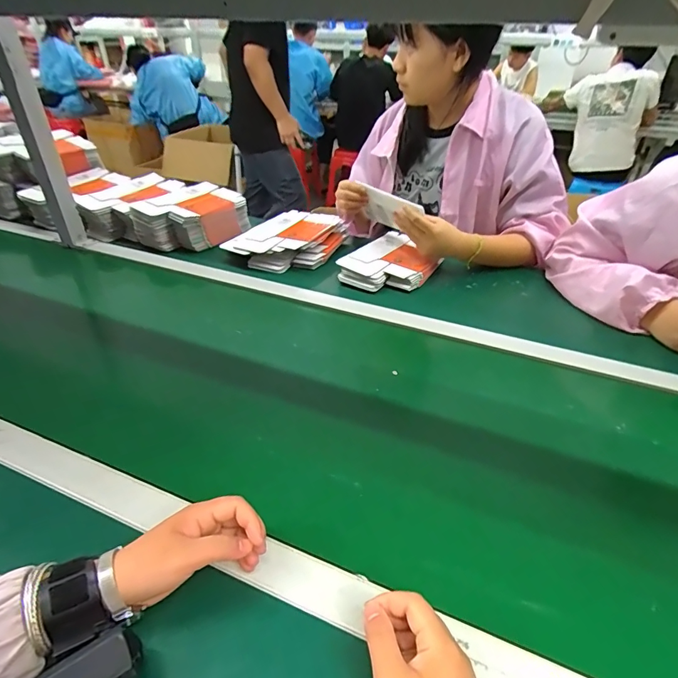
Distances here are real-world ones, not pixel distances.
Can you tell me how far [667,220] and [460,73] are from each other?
16.94 inches

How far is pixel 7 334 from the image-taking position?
2.384ft

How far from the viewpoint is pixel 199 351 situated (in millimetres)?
628

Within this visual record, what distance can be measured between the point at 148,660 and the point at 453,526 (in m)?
0.274

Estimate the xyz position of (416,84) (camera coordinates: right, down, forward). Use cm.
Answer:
(14.7, -48.3, 79.0)

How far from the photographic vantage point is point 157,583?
302mm

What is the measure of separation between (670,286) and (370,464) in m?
0.577

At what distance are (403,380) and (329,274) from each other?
0.321 meters

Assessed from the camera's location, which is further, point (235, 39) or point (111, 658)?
point (235, 39)

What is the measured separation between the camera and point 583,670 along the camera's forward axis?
312mm

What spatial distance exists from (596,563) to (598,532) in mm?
34

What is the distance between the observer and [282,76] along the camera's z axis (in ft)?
6.123

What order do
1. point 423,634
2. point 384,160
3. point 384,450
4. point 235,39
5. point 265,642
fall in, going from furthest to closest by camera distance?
point 235,39 → point 384,160 → point 384,450 → point 265,642 → point 423,634

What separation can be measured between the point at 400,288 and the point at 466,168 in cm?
30.2

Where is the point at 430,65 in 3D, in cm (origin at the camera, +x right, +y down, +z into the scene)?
(16.3, -48.9, 74.4)

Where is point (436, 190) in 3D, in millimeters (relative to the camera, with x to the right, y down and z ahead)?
(217, -332, 929)

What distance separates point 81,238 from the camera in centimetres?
93.5

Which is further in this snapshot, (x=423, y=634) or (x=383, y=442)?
(x=383, y=442)

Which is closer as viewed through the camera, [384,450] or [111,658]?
[111,658]

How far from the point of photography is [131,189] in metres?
1.034

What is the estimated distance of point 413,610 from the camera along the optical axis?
287mm

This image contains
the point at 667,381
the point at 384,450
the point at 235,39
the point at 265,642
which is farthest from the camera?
the point at 235,39

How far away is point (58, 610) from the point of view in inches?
11.22
